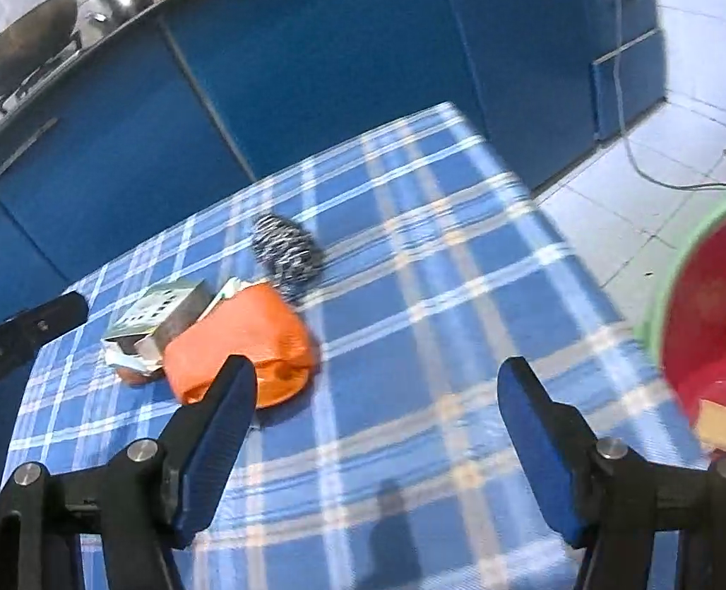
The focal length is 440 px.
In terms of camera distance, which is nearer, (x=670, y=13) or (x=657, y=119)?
(x=670, y=13)

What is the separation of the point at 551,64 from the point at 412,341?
2.887ft

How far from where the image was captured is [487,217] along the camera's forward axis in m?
0.282

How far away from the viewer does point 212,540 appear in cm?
20.8

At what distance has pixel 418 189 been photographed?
335 mm

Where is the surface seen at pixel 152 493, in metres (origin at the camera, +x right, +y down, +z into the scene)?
(-0.040, 0.039, 0.070)

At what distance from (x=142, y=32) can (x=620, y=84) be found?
114.6 cm

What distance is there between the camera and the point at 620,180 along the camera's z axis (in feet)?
3.169

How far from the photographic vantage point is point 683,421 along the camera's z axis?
0.150m

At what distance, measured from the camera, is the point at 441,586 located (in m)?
0.154

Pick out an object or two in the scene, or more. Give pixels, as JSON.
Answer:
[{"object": "orange bag", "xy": [236, 347]}]

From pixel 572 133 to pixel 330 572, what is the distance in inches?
43.61

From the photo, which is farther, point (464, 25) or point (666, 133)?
point (666, 133)

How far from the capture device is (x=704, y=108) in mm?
940

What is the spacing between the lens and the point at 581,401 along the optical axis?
18.1cm

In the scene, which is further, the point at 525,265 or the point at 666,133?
the point at 666,133

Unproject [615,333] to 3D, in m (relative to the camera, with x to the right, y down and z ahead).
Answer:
(0.127, 0.022, 0.192)

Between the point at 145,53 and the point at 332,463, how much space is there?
1.972ft
